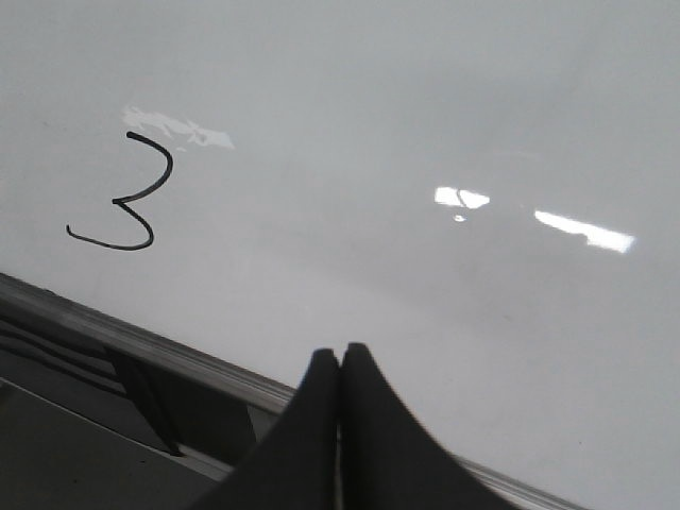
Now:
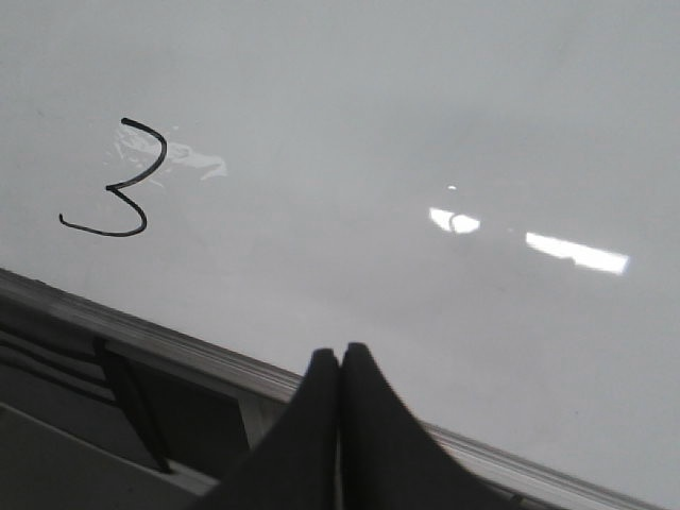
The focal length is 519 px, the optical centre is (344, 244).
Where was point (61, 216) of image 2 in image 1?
[68, 227]
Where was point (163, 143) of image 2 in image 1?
[169, 158]
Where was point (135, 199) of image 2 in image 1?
[142, 213]
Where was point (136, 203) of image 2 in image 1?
[143, 217]
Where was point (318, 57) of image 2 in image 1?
[327, 78]
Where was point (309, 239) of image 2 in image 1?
[316, 261]
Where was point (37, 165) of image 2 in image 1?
[43, 175]
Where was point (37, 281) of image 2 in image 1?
[46, 290]
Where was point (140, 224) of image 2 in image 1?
[147, 238]
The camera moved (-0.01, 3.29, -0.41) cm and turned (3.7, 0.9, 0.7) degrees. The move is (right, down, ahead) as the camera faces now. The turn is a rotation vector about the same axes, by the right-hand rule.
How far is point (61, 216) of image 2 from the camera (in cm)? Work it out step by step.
Same point in image 1: (68, 227)
Lens distortion: small
Without the rotation = (68, 227) rotated by (-3.7, -0.9, -0.7) degrees = (57, 264)
Parallax in y = 264 − 216 = 48 px
Pixels from centre = 264 − 244 = 20 px
Depth = (focal length × move down − pixels from centre × move ahead) / parallax = (519 × 3.29 − 20 × (-0.41)) / 48 = (1707.51 − (-8.2)) / 48 = 1715.71 / 48 = 35.7 cm
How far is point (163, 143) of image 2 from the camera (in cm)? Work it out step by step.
Same point in image 1: (169, 158)
Lens distortion: small
Without the rotation = (169, 158) rotated by (-3.7, -0.9, -0.7) degrees = (161, 194)
Parallax in y = 194 − 143 = 51 px
Pixels from centre = 194 − 244 = -50 px
Depth = (focal length × move down − pixels from centre × move ahead) / parallax = (519 × 3.29 − (-50) × (-0.41)) / 51 = (1707.51 − 20.5) / 51 = 1687.01 / 51 = 33.1 cm
